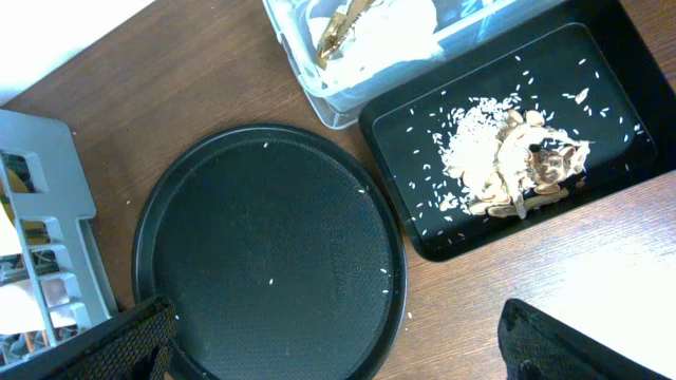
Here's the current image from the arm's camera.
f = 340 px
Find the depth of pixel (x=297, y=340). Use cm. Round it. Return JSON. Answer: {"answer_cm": 42}
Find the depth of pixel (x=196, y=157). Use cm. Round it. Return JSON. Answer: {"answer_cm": 46}
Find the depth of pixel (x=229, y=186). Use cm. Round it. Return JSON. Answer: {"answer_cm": 45}
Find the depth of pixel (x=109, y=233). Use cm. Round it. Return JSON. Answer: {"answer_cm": 50}
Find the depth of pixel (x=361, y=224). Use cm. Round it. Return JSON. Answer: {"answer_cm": 40}
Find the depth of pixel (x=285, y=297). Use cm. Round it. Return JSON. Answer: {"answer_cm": 42}
